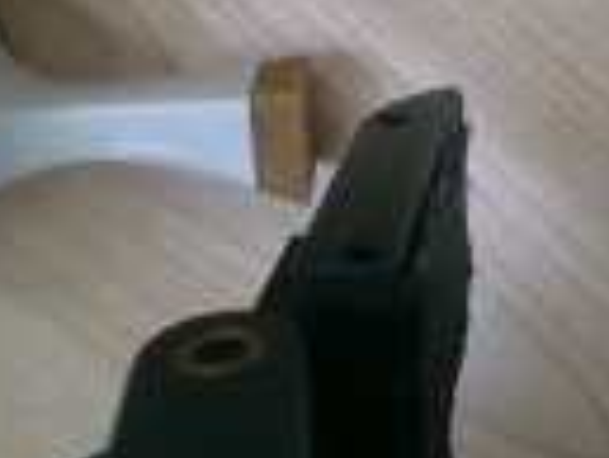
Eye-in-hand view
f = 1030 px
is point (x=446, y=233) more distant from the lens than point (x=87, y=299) no
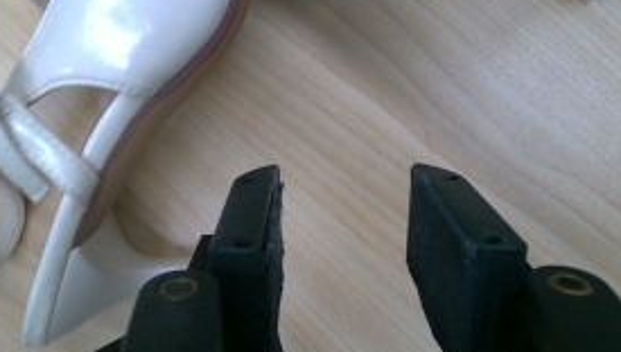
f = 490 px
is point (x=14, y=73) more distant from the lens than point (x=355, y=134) no
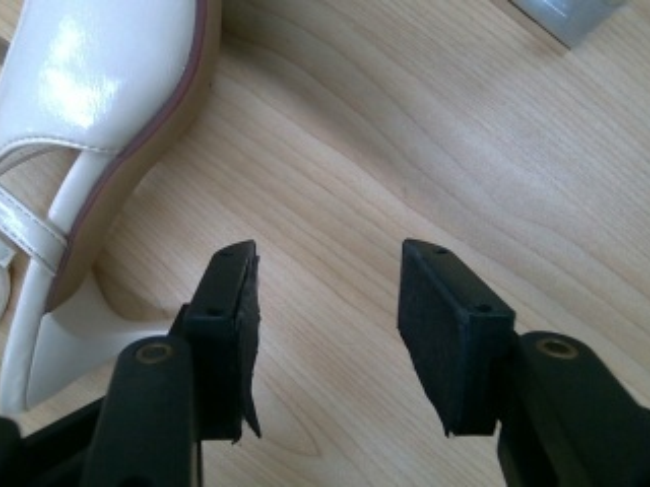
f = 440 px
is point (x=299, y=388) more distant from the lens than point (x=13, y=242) yes
